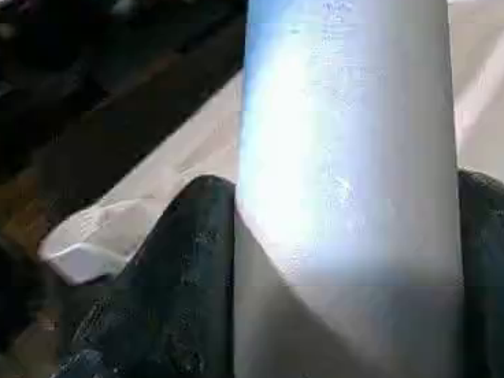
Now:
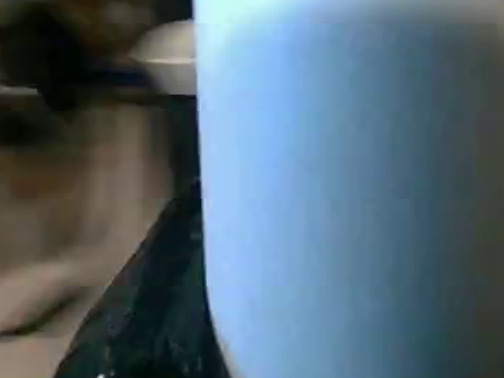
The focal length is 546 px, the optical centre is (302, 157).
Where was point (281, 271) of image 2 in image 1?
out of view
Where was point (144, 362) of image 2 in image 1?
on the gripper
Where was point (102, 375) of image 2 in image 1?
on the gripper
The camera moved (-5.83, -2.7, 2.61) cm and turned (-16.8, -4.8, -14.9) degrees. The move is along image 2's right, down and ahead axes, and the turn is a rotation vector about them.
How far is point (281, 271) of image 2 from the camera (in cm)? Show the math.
Match in image 1: out of view, so can't triangulate
Estimated depth ≈ 6.0 cm
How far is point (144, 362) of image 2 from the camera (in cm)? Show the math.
Match in image 1: it moves with the camera, so can't triangulate
Estimated depth ≈ 5.8 cm
